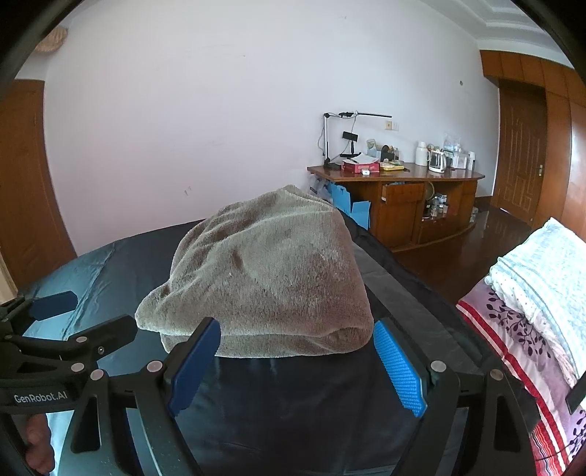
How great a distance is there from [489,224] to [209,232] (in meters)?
3.137

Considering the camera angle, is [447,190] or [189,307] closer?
[189,307]

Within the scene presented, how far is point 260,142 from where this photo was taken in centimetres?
146.6

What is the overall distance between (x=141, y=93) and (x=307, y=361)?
1839 mm

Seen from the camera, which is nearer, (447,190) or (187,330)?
(187,330)

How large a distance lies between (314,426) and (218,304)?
14.1 cm

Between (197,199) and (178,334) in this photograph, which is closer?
(178,334)

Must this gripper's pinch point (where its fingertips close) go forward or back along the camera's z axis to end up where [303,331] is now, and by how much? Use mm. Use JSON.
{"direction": "forward", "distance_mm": 49}

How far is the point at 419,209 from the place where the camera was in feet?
5.068

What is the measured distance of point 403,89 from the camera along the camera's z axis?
4.923 feet

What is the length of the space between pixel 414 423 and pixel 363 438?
1.91 inches

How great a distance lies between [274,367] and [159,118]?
5.576 ft

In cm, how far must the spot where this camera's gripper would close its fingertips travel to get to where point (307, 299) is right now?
5.4

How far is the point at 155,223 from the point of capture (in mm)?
1484

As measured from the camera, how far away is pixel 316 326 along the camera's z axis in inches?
7.03

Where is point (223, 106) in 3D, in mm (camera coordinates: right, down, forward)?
(-523, -1043, 1243)

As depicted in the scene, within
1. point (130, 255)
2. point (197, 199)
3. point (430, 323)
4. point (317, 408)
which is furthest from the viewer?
point (197, 199)

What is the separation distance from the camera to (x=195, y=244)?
0.280 meters

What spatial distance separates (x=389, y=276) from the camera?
310 millimetres

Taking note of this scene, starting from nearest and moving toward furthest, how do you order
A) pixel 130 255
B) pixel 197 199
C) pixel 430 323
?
1. pixel 430 323
2. pixel 130 255
3. pixel 197 199

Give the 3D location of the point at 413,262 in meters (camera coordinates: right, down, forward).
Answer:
(0.885, 0.050, 1.564)

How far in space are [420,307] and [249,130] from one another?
1.577 meters

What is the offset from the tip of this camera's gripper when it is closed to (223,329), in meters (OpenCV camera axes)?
(-0.067, 0.029, 0.054)

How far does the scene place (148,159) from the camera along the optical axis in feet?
4.070

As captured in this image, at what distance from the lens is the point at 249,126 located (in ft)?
4.530

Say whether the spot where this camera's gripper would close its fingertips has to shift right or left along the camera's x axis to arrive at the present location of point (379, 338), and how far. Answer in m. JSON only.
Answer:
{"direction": "right", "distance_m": 0.040}

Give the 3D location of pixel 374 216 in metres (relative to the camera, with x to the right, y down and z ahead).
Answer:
(0.536, -0.274, 1.502)
